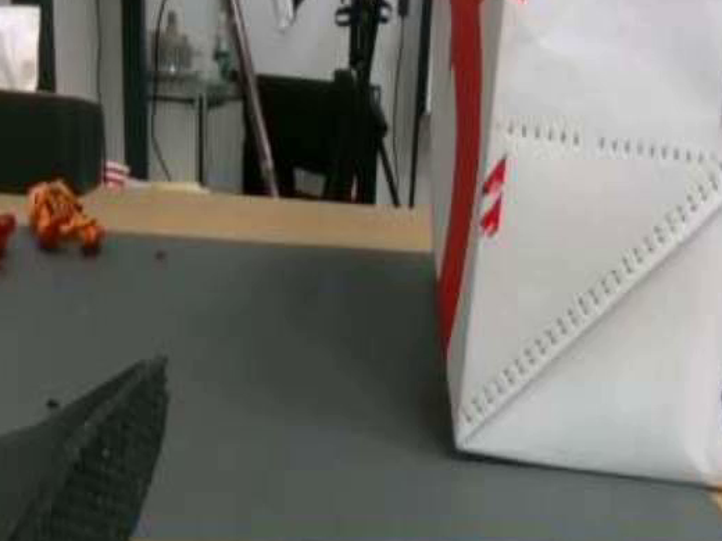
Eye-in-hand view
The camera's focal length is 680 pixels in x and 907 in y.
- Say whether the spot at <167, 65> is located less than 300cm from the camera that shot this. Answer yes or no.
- Yes.
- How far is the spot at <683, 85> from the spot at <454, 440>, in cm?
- Somewhere around 12.9cm.
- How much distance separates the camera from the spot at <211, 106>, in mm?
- It's roughly 2154mm from the lens.
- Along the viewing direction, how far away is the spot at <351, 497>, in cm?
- Close to 23.6cm.
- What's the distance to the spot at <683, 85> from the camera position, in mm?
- Somewhere near 241mm.
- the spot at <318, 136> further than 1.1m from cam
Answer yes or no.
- Yes.
